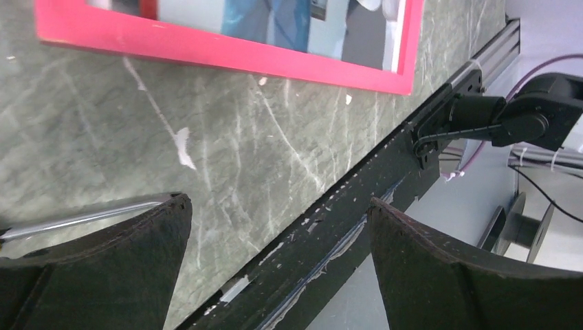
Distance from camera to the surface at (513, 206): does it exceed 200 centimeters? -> no
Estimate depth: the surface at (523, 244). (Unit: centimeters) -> roughly 76.4 centimeters
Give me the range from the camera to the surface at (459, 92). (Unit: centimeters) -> roughly 44.2 centimeters
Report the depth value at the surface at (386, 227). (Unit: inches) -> roughly 4.7 inches
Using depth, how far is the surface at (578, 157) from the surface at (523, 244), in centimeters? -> roughly 27.7 centimeters
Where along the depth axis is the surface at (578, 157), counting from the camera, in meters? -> roughly 0.598 meters
